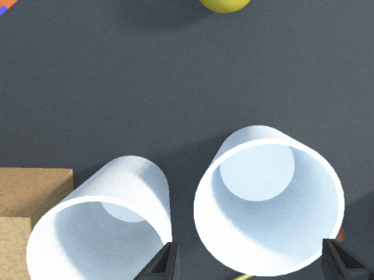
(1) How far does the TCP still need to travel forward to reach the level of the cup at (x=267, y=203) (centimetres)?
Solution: 18
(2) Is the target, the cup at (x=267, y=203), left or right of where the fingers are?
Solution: right
